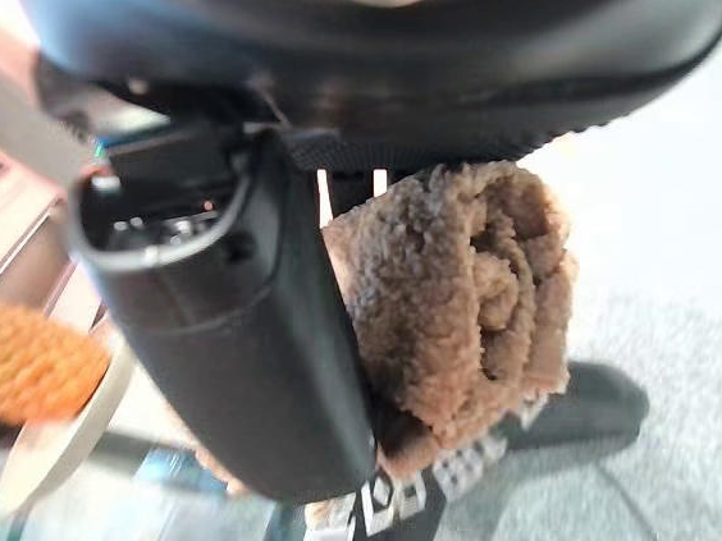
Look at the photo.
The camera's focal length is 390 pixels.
Q: distance the spot at (640, 28) and the spot at (293, 501)
(1) 0.092 meters (2) 0.420 meters (3) 0.043 meters (4) 0.197 meters
A: (1) 0.092 meters
Q: Does the spot at (293, 501) lie farther from the camera than the spot at (234, 273)?
(1) Yes (2) No
A: (1) Yes
Q: Say the depth of the spot at (318, 354).
(1) 0.062 meters (2) 0.114 meters
A: (1) 0.062 meters
Q: Not the pixel distance, the real one: how far is the spot at (333, 436) from the spot at (234, 273)?
(1) 0.037 meters (2) 0.018 meters (3) 0.004 meters (4) 0.008 meters
A: (1) 0.037 meters
Q: How far from the camera would you say the spot at (250, 403) is?
(1) 0.413 meters (2) 0.221 meters (3) 0.118 meters (4) 0.063 meters
A: (4) 0.063 meters
Q: Along the viewing direction, how far away is the spot at (315, 264)?
(1) 0.023 meters (2) 0.060 meters (3) 0.037 meters (4) 0.097 meters
A: (2) 0.060 meters
Q: Checking: how far is the spot at (640, 28) from my camera right now?
(1) 0.045 meters (2) 0.025 meters
A: (1) 0.045 meters
Q: What distance is the spot at (333, 436) from the camera at?
(1) 0.141 meters (2) 0.099 meters (3) 0.201 meters (4) 0.069 meters
A: (4) 0.069 meters
